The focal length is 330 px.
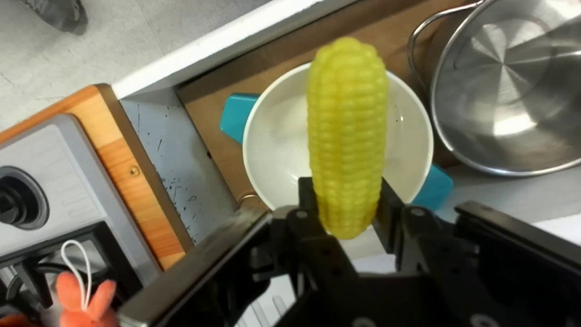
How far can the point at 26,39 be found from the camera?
86.4 centimetres

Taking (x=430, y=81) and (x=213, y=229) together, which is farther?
(x=213, y=229)

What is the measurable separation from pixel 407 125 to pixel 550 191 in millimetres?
97

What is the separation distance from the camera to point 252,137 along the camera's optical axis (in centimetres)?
22.7

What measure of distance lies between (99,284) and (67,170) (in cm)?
8.1

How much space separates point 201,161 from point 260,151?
0.250 feet

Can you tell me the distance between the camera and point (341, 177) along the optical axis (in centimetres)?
13.7

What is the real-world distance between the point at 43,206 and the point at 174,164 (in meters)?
0.091

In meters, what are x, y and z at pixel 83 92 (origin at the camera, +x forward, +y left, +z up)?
(0.213, 0.132, 0.046)

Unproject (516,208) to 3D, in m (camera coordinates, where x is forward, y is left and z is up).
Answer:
(0.207, -0.140, -0.028)

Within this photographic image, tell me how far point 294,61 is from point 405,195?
0.432 feet

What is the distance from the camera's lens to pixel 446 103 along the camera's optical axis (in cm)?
21.0

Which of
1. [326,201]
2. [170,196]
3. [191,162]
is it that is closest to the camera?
[326,201]

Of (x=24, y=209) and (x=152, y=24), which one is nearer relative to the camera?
(x=24, y=209)

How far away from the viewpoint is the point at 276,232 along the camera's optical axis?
0.120 m

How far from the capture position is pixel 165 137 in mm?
255

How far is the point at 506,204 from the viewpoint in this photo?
213 mm

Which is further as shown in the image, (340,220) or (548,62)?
(548,62)

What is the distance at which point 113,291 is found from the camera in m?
0.223

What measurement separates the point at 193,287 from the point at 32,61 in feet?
3.529

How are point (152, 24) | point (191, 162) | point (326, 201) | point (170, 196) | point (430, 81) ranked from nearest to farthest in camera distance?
point (326, 201)
point (430, 81)
point (170, 196)
point (191, 162)
point (152, 24)

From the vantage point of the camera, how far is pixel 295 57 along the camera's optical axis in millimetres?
261

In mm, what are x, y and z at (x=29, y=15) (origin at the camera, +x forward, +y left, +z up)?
(840, 656, 373)
